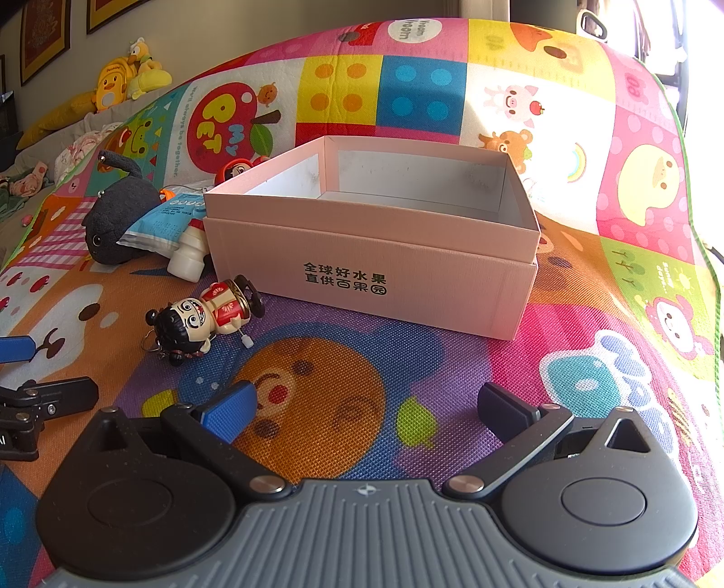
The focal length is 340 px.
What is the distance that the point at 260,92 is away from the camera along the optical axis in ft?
1.17

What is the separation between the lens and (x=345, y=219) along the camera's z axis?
0.17 metres

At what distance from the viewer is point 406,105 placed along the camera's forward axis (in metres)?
0.34

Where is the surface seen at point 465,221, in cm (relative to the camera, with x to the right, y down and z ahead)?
(4.7, -4.0, 15.3)

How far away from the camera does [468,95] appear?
0.32 m

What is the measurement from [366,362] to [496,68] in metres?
0.37

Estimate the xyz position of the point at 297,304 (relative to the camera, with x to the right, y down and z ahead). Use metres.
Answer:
(-0.043, -0.001, 0.207)

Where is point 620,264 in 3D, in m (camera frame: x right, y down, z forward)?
(0.304, -0.050, 0.320)

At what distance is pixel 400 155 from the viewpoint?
321mm

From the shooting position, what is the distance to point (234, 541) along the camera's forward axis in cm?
4.0

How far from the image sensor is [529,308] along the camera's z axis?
0.20 meters

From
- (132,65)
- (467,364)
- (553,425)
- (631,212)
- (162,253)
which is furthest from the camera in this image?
(132,65)

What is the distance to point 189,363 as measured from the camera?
166 millimetres

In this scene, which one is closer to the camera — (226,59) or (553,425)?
(553,425)

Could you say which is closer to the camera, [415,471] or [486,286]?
[415,471]

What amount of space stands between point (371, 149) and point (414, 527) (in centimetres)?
34.2

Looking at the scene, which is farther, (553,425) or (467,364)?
(467,364)

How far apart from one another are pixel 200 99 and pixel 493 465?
20.49 inches

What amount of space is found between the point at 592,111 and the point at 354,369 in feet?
1.36

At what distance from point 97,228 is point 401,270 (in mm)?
257

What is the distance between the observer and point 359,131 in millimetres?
360

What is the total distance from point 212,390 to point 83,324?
0.14m

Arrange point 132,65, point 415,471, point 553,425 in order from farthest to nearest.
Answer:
point 132,65 > point 415,471 > point 553,425
